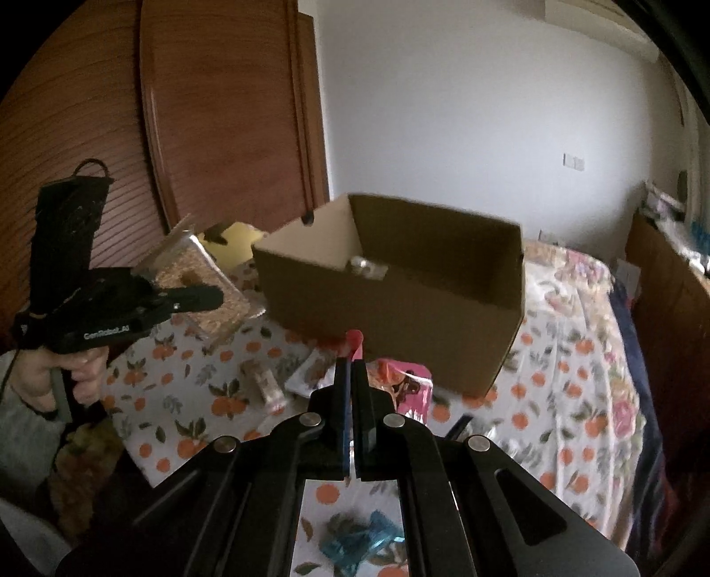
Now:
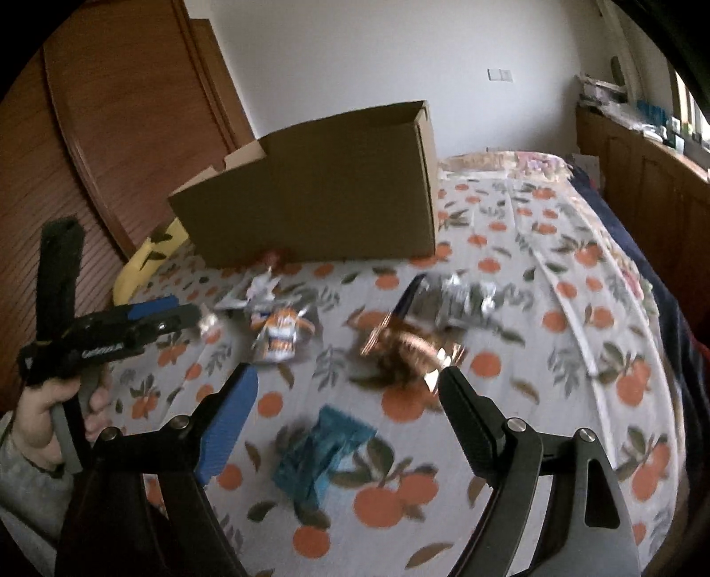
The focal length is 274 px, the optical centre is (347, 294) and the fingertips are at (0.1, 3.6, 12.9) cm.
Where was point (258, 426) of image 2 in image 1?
[315, 508]
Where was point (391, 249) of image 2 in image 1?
[451, 380]
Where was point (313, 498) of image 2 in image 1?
[354, 570]
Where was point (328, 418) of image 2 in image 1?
[377, 521]
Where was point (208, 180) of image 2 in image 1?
[301, 262]
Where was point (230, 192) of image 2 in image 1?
[317, 280]
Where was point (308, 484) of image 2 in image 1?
[355, 562]
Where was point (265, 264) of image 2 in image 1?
[337, 353]
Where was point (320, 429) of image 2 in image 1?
[372, 529]
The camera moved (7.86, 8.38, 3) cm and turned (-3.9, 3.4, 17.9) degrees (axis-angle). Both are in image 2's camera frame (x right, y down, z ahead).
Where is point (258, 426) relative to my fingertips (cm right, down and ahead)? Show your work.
Match in image 1: (315, 508)
Lens distortion: too large to triangulate
Depth: about 16.5 cm
Right of the camera: about -6.1 cm
Down from the camera: about 9.1 cm
Offset = (right, down, depth) - fingertips = (-6.1, 9.1, 16.5) - (0.1, 3.6, 12.9) = (-6.2, 5.5, 3.6) cm
Would closing now pinch that exact spot? no
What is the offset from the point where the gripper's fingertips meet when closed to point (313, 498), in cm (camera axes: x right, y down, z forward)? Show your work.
Match in image 1: (354, 570)
Lens distortion: too large to triangulate
Depth: about 11.4 cm
Right of the camera: about -1.8 cm
Down from the camera: about 10.8 cm
Offset = (right, down, depth) - fingertips = (-1.8, 10.8, 11.4) - (0.1, 3.6, 12.9) = (-1.9, 7.2, -1.5) cm
Would closing now pinch that exact spot? no
